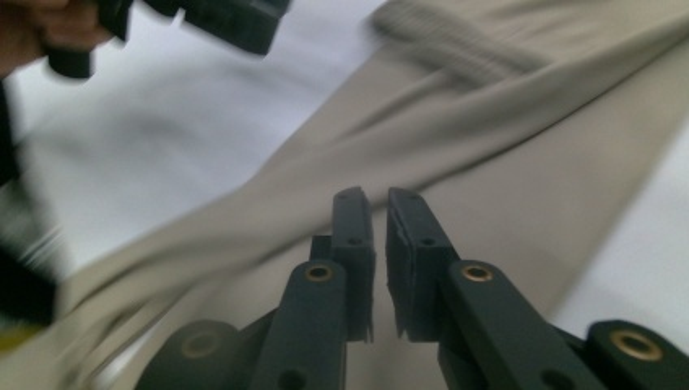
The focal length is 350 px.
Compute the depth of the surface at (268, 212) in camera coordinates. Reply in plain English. Along the camera's viewing axis, the surface at (268, 212) is 0.178m out.
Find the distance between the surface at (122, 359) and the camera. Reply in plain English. From the viewpoint of this photo, the surface at (122, 359) is 0.154m away.
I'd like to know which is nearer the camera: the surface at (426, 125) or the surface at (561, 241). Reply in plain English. Between the surface at (426, 125) and the surface at (561, 241), the one that comes first in depth is the surface at (561, 241).
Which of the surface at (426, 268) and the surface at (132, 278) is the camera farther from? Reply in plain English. In this photo, of the surface at (426, 268) and the surface at (132, 278), the more distant one is the surface at (132, 278).
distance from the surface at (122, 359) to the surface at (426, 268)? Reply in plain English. The distance from the surface at (122, 359) to the surface at (426, 268) is 0.151m.
